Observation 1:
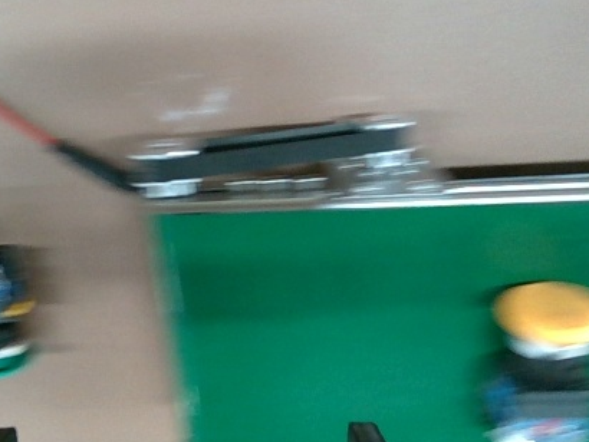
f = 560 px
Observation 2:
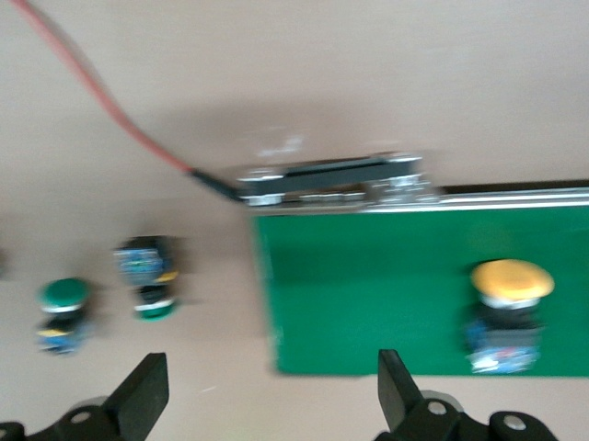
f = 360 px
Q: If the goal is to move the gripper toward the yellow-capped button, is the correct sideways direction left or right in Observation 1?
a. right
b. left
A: a
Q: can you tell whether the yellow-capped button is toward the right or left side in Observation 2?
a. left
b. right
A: b
